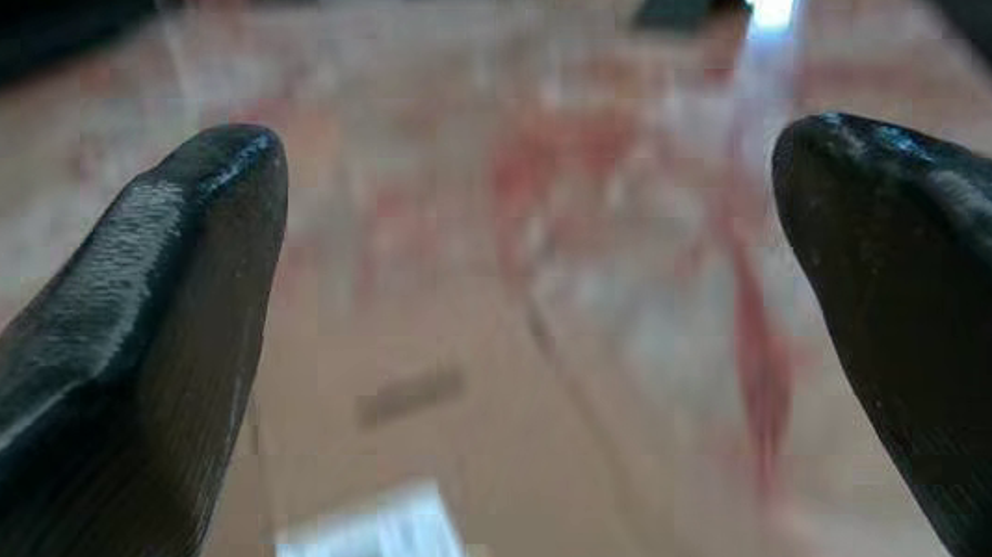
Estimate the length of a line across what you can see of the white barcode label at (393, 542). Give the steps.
Physical size: about 5.3 cm
Endpoints: (277, 542), (459, 542)
Size in pixels = 459 - 277 = 182 px
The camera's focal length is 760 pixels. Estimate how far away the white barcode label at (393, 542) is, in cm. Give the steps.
Depth = focal length * physical size / size in pixels = 760 * 5.3 / 182 = 22.1 cm
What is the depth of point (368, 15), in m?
0.915
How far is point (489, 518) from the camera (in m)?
0.211
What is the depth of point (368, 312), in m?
0.311
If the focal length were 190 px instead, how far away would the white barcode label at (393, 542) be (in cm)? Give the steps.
Depth = focal length * physical size / size in pixels = 190 * 5.3 / 182 = 5.5 cm
